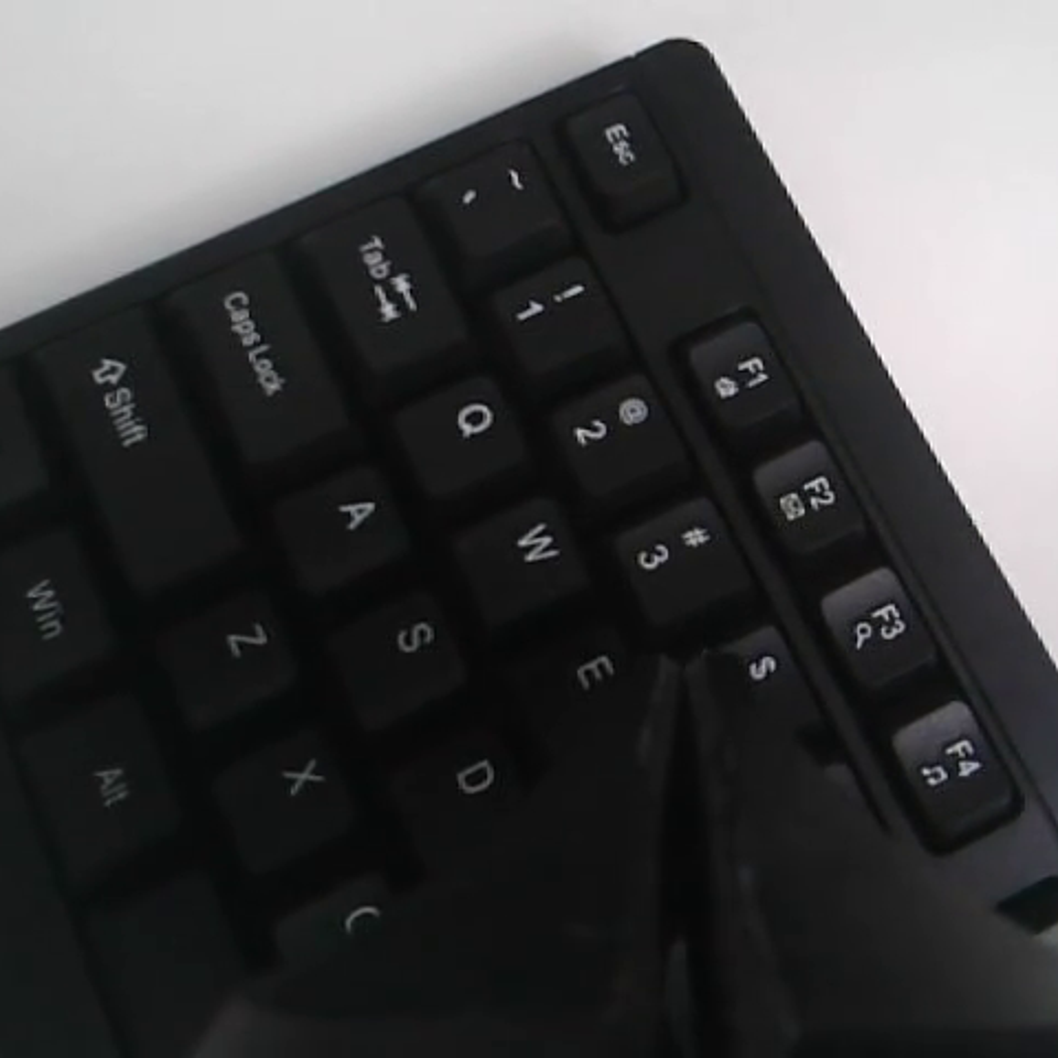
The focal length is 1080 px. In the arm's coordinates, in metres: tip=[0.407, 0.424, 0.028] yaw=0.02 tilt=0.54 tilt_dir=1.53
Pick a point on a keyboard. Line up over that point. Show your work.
Keyboard: at (347, 490)
Going straight down, the gripper lands at: (671, 776)
Offset right in the image ≈ -0.043 m
Offset up in the image ≈ 0.037 m
Image right, in the arm's axes = (cos(yaw), sin(yaw)) = (cos(0.02), sin(0.02)) = (1.000, 0.020)
Image up, in the arm's axes = (-sin(yaw), cos(yaw)) = (-0.020, 1.000)
Move = offset right × image right + offset up × image up = -0.043 × (1.000, 0.020) + 0.037 × (-0.020, 1.000) = (-0.044, 0.036) m
Goal = tip + move = (0.407, 0.424) + (-0.044, 0.036) = (0.363, 0.460) m
Distance to move = √((-0.044)² + 0.036²) = 0.057 m
Already lined up (within 0.02 m)? 0.057 ≥ 0.02, so no
